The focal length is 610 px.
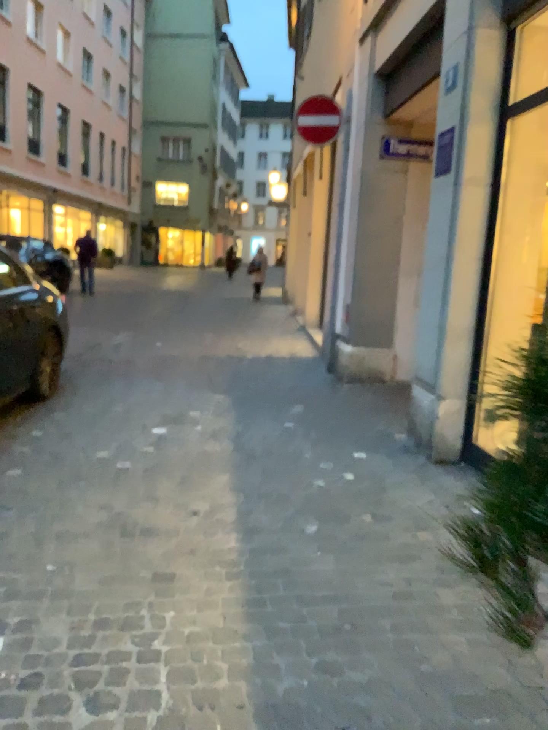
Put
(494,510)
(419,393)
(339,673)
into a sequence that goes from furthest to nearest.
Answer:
(419,393), (339,673), (494,510)

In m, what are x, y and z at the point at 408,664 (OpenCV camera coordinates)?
(0.43, 0.99, 1.97)

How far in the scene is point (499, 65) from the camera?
11.9ft

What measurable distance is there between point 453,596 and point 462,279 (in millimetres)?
2062

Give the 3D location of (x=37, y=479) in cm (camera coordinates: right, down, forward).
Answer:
(-132, 68, 343)

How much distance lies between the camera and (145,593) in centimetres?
233

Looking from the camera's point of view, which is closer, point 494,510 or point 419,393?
point 494,510

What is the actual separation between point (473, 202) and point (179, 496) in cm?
244

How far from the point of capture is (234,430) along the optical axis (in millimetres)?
4402

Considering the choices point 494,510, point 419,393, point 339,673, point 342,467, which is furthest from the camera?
point 419,393

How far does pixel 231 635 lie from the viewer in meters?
2.09

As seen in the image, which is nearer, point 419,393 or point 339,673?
point 339,673

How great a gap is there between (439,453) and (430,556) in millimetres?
1067

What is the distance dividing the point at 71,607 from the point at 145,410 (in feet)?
8.61

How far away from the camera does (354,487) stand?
3.45 m

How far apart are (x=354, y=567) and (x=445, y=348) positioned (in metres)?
1.82

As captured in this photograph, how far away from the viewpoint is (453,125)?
3.77 m

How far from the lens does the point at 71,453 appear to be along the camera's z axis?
383 centimetres

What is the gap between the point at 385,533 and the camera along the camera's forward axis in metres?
2.91

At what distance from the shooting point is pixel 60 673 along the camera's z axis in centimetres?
188

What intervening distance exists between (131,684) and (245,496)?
1.48 meters

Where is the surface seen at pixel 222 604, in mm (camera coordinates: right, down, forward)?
(-186, 917, 2271)

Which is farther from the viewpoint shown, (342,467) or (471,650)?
(342,467)
